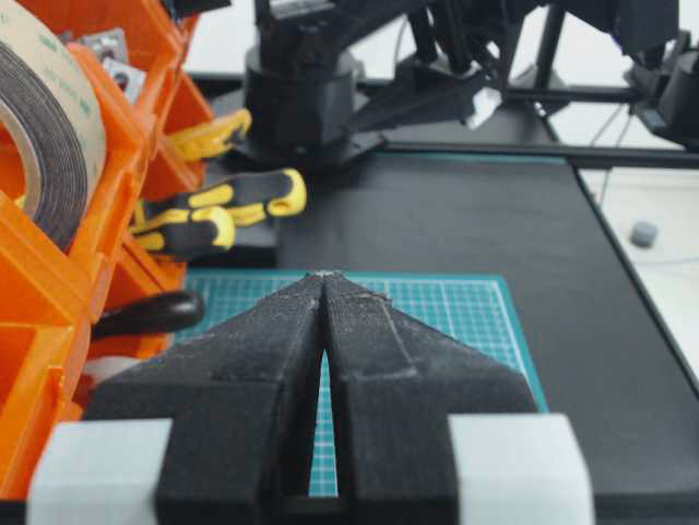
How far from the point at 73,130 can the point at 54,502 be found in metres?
0.186

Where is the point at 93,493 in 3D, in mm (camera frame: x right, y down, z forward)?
(-21, 21, 61)

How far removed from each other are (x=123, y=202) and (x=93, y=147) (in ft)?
0.119

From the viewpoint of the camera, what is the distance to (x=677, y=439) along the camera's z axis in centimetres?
50.7

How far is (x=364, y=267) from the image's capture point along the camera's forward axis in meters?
0.638

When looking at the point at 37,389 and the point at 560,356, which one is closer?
the point at 37,389

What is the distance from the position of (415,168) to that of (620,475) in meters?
0.404

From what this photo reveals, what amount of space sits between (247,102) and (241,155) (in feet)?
0.194

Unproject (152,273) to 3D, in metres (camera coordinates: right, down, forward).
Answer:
(-0.094, 0.008, 0.353)

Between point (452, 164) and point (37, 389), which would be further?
point (452, 164)

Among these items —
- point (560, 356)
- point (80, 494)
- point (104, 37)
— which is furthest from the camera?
point (560, 356)

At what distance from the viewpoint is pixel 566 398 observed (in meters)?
0.531

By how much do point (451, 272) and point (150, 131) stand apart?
38.9cm

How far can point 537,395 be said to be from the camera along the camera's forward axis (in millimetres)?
532

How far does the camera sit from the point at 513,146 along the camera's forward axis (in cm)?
80.8

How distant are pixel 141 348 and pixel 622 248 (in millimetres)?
515

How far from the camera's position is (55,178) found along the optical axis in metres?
0.235

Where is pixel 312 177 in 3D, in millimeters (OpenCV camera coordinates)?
(-26, -87, 751)

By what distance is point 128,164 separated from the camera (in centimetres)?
27.9

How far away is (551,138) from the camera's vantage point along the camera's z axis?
2.805 feet

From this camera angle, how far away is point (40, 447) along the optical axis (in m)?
0.187

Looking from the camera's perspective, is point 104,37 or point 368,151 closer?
point 104,37

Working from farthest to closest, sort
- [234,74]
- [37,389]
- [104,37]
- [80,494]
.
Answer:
[234,74] → [104,37] → [37,389] → [80,494]
